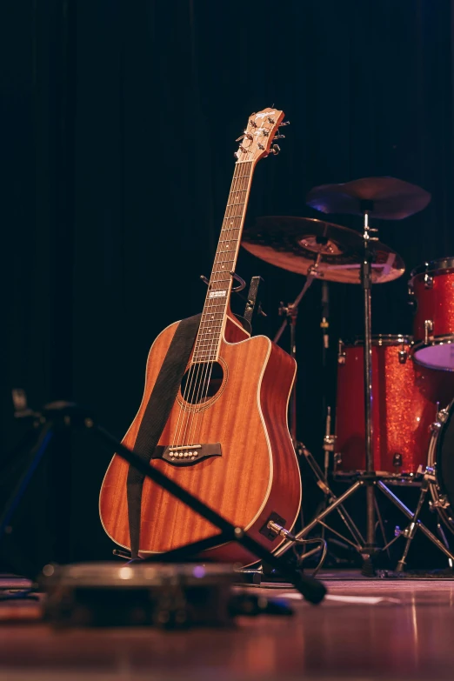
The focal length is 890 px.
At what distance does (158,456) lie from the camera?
2918 mm

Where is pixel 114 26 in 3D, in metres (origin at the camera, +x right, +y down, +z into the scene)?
(-0.52, -1.46, 4.16)

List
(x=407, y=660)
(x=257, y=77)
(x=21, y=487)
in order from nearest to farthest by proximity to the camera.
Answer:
1. (x=407, y=660)
2. (x=21, y=487)
3. (x=257, y=77)

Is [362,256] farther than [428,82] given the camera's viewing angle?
No

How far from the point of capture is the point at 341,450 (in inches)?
155

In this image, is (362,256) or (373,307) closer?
(362,256)

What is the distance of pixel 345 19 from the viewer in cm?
448

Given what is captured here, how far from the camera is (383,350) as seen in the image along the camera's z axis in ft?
12.8

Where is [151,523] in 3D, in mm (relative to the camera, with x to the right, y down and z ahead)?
(-241, 586, 2871)

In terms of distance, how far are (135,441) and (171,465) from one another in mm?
157

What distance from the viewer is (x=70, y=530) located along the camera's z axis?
384 centimetres

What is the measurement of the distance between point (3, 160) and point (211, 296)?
1427 mm

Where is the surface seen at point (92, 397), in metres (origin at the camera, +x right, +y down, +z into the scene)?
(-0.59, 0.25, 3.95)

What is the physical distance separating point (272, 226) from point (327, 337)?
0.79 m

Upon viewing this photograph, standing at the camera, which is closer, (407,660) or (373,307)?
(407,660)

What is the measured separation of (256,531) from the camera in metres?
2.70

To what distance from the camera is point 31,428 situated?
163 centimetres

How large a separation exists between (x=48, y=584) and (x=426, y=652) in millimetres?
531

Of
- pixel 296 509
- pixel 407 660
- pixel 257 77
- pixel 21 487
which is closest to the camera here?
pixel 407 660

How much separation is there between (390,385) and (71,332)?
138cm

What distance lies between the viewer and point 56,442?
142 inches

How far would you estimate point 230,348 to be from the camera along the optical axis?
9.82 feet

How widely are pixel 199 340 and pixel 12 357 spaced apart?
117 cm
